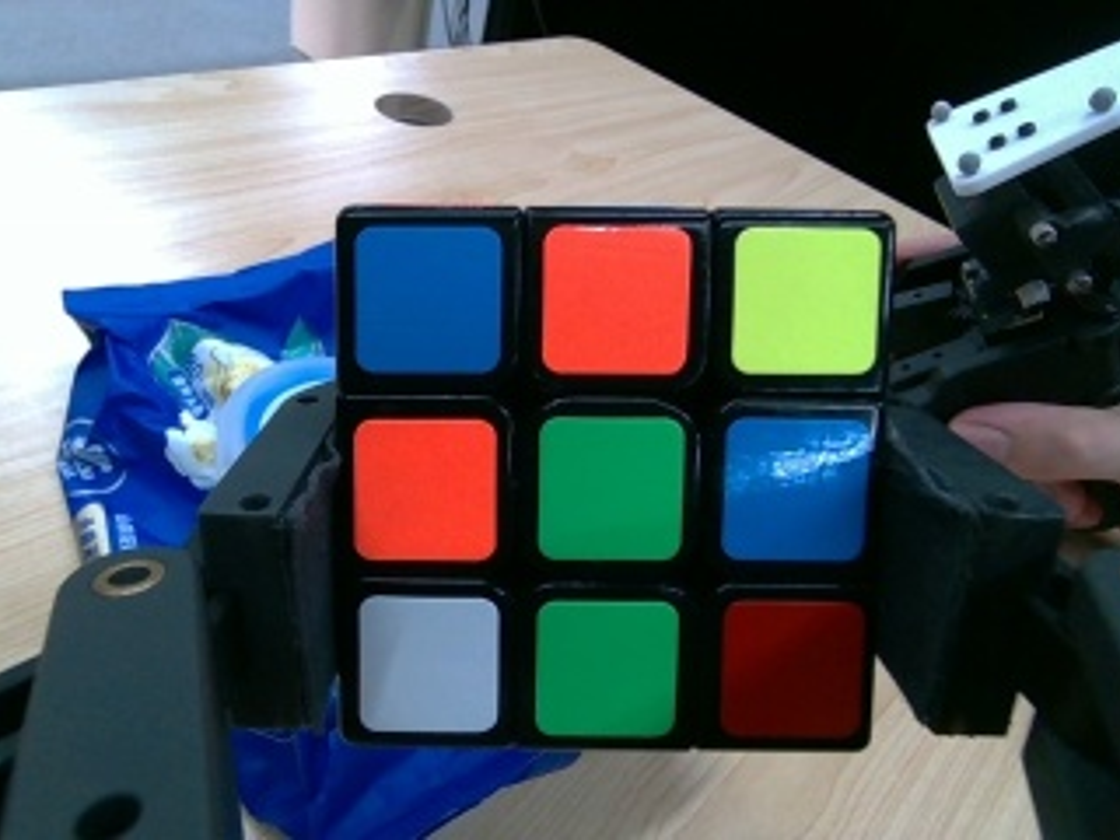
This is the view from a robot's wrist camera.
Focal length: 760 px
Prompt: Please work out how wide the cube is. Use millimeters.
Response: Roughly 61 mm

Prompt: Which has the lower depth value, the cube or the pack?
Response: The cube

